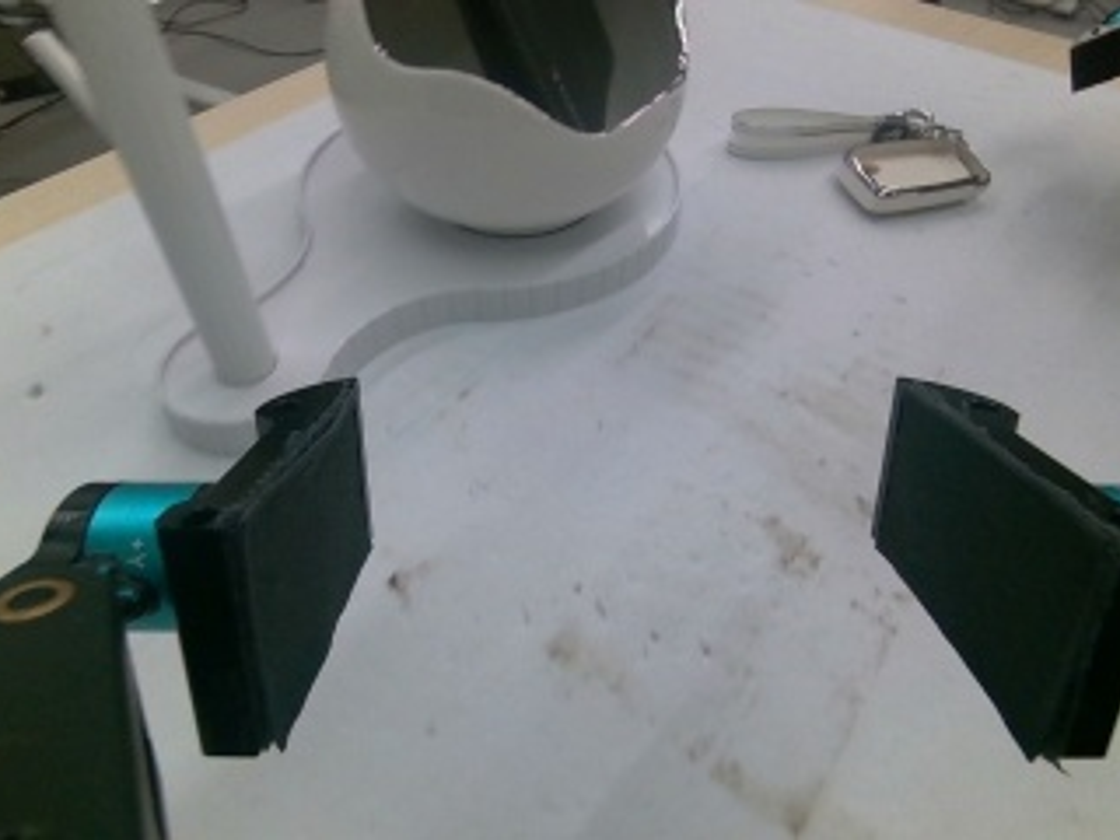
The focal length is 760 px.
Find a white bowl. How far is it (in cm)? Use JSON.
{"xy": [509, 162], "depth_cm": 25.5}
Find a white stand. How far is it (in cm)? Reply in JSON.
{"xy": [411, 274], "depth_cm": 29.0}
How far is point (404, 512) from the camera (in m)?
0.235
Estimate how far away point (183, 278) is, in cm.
22.4
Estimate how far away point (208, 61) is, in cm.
184.7
